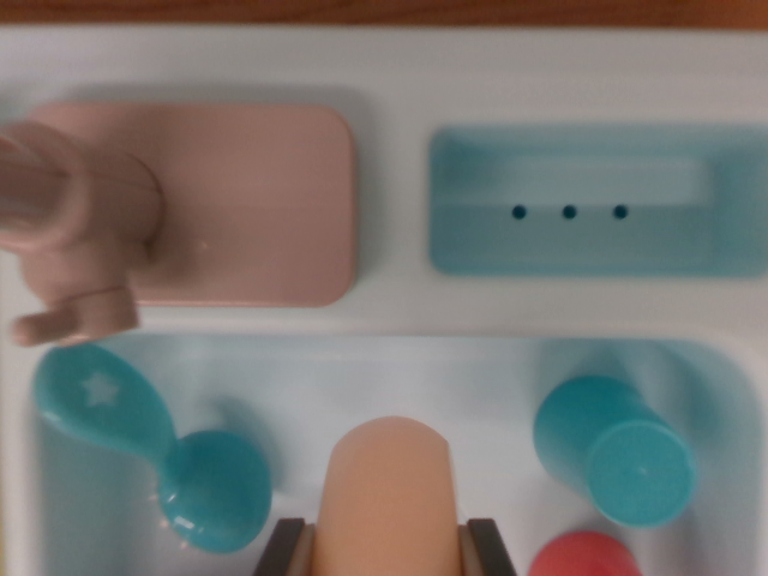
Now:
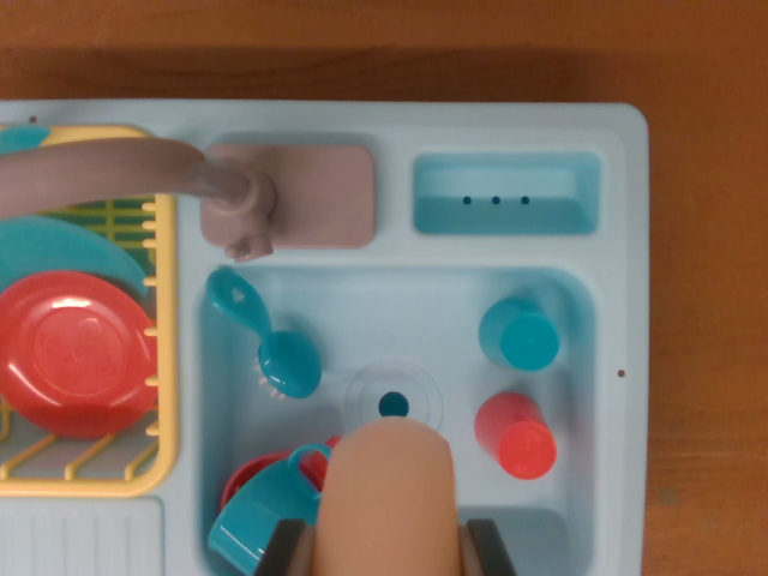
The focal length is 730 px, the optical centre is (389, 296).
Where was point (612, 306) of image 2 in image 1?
out of view
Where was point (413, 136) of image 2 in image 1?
[429, 92]
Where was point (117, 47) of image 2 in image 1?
out of view
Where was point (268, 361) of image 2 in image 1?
[172, 495]
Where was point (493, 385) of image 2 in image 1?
[558, 517]
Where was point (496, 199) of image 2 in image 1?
[570, 210]
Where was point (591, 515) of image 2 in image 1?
out of view
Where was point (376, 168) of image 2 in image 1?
[359, 152]
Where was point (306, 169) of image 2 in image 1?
[222, 153]
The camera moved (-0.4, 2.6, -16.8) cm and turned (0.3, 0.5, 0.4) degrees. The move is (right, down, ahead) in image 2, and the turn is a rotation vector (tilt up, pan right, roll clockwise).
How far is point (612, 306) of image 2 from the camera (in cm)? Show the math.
Same point in image 1: out of view, so can't triangulate
Estimated depth ≈ 36.5 cm
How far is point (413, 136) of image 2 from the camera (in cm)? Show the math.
Same point in image 1: (429, 92)
Lens distortion: small
With the camera's turn undone = (429, 92) rotated by (-0.3, -0.5, -0.4) degrees = (421, 96)
Disparity in y = 96 - 136 = -40 px
Pixels from centre = 96 - 296 = -200 px
Depth = (focal length × move down - pixels from centre × move ahead) / disparity = (730 × 2.6 - (-200) × (-16.8)) / (-40) = (1898 - 3360) / (-40) = -1462 / (-40) = 36.5 cm
